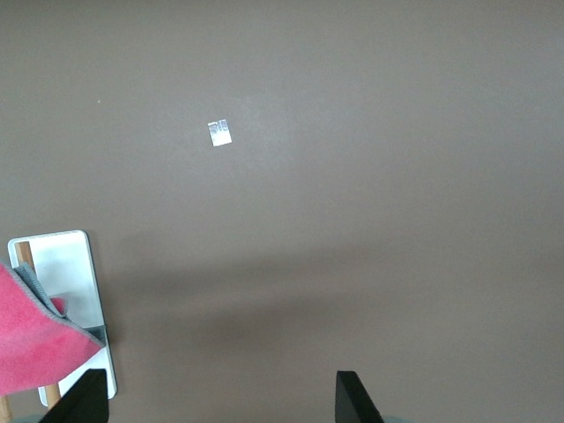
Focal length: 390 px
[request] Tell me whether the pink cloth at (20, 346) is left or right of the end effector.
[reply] Left
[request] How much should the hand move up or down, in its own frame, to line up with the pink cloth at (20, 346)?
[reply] Down: 80 mm
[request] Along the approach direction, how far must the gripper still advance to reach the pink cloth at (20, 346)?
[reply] 235 mm
